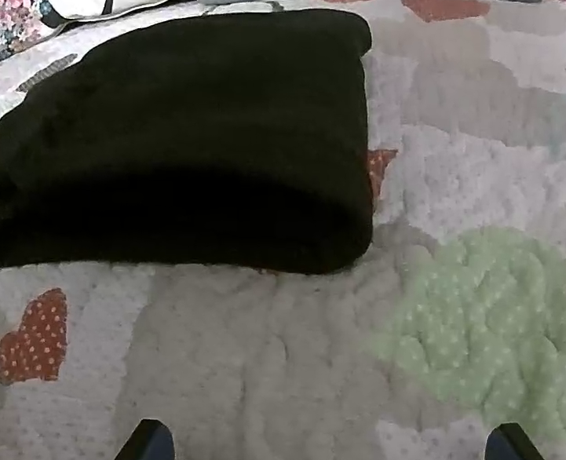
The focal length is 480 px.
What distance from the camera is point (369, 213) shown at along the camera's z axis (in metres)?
0.161

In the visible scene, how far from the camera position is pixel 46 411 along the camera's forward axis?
146 millimetres

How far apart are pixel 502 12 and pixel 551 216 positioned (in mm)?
300

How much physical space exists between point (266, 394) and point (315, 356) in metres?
0.020

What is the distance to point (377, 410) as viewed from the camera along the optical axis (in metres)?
0.130

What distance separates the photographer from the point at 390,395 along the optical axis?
133 millimetres

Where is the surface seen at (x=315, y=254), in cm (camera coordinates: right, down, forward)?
(1.1, 0.9, 17.1)

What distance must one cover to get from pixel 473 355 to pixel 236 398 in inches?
2.93

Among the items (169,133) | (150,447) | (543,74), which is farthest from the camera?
(543,74)

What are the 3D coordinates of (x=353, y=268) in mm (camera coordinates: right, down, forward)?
(26, 14, 175)

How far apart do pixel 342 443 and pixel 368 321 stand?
0.145ft

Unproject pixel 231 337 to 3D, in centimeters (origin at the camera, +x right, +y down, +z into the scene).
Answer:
(-1.7, 3.5, 15.8)

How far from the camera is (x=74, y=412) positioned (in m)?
0.144

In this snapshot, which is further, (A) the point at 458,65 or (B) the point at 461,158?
(A) the point at 458,65

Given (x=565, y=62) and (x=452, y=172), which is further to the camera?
(x=565, y=62)

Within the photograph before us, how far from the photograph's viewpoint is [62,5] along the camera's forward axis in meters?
0.503

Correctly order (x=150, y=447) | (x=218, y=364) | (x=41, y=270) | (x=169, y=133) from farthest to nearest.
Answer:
1. (x=41, y=270)
2. (x=169, y=133)
3. (x=218, y=364)
4. (x=150, y=447)

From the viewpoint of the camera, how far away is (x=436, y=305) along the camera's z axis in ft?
0.512

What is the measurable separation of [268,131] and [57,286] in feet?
0.361

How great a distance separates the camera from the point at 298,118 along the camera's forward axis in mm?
180

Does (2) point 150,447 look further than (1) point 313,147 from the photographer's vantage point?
No

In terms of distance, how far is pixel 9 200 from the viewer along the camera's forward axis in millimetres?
193

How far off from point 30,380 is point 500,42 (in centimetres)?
37.9
